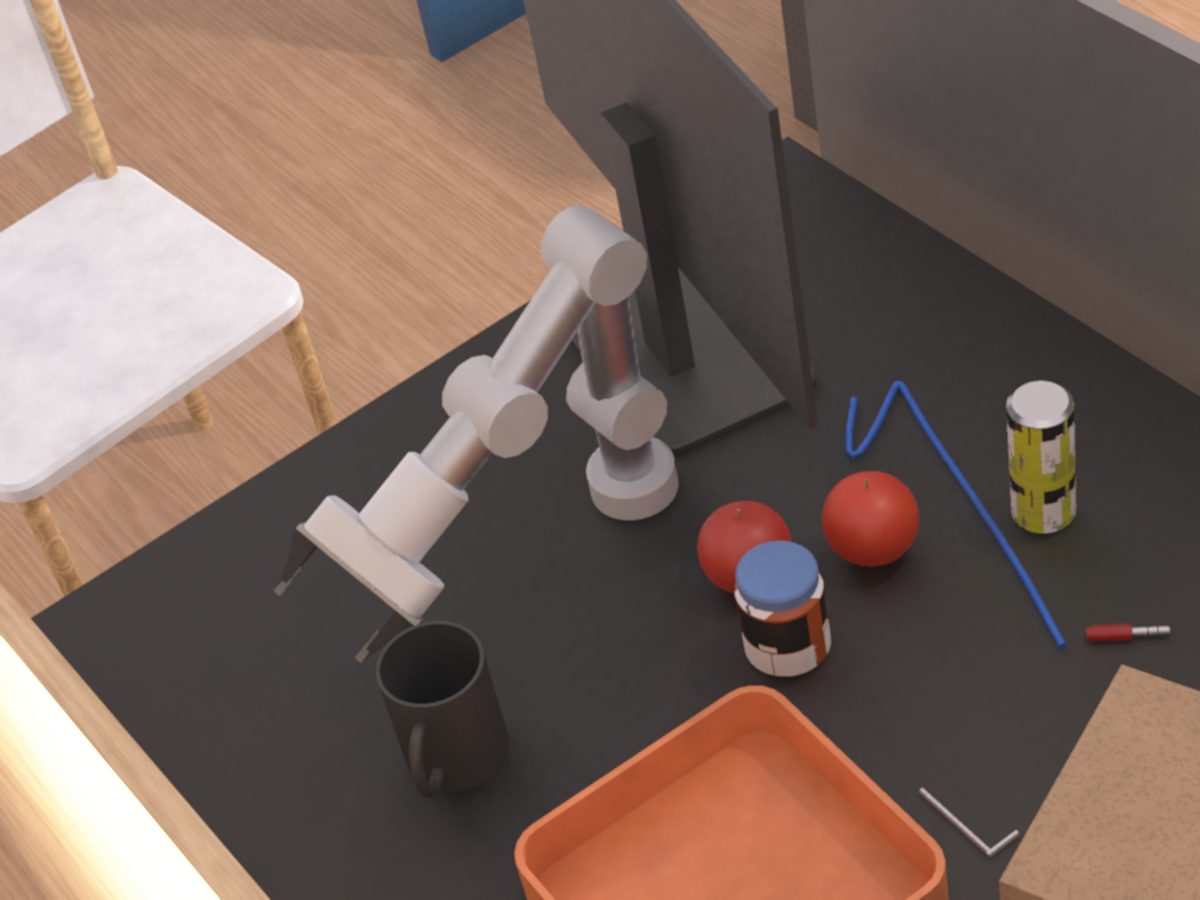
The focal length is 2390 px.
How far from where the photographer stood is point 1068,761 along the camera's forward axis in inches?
70.35

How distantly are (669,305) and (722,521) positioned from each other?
24.9 cm

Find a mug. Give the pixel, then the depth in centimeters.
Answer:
(452, 726), 184.3 centimeters

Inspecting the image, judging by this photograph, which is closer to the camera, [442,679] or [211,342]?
[442,679]

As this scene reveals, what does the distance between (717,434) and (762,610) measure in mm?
291

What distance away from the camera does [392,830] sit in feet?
6.18

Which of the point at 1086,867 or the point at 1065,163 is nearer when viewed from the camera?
the point at 1086,867

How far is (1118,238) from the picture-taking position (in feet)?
6.99

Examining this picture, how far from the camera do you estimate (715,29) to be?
3.85 metres

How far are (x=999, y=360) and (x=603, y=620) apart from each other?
0.44 metres

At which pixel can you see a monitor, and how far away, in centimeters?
(687, 206), 199.8 centimeters

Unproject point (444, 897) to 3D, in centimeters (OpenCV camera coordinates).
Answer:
(-11.9, 34.3, 183.1)

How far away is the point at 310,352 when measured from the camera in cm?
289.6

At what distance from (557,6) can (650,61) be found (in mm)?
220

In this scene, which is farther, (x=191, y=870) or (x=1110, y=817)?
(x=1110, y=817)

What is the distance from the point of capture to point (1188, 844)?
172.1 cm

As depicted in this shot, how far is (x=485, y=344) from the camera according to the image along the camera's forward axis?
89.12 inches

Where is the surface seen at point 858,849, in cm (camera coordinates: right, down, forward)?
(19.5, 30.1, 180.0)

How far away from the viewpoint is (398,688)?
1.90 metres
